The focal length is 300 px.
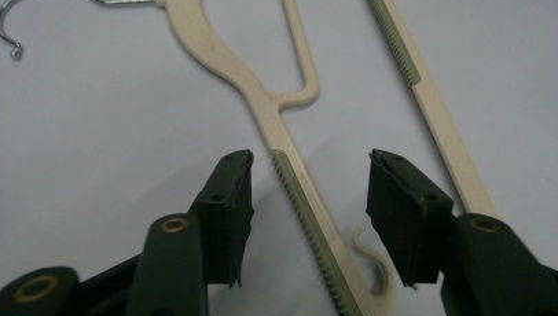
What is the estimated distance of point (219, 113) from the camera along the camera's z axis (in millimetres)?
136

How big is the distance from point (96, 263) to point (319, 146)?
97 mm

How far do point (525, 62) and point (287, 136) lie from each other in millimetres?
145

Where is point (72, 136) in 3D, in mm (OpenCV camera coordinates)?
(-87, -9, 126)

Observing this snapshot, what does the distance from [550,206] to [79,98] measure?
0.213 meters

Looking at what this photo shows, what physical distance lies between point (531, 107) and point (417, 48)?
2.54 inches

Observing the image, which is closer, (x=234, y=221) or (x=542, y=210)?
(x=234, y=221)

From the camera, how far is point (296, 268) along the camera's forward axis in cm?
10.9

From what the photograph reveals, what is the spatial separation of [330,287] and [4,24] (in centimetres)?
19.7

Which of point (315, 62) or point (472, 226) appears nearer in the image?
point (472, 226)

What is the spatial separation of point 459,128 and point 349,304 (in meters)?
0.098

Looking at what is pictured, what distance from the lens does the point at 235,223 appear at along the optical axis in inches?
2.92

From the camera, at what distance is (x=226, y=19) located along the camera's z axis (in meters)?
0.162

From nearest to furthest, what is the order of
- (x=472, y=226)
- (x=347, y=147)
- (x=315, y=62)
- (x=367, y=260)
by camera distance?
(x=472, y=226)
(x=367, y=260)
(x=347, y=147)
(x=315, y=62)

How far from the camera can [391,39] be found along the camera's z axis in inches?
6.32

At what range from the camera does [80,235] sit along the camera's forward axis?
0.109 m

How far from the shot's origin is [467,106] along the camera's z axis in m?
0.148

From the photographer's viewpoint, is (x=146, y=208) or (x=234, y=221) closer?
(x=234, y=221)

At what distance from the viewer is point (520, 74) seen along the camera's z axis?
6.30 inches

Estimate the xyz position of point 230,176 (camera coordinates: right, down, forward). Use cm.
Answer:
(-1.4, 0.5, 8.3)

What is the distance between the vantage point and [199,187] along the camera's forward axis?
0.394 feet

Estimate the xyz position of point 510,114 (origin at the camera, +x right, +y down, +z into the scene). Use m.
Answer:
(0.116, -0.022, 0.148)

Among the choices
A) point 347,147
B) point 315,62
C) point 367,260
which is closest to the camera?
point 367,260
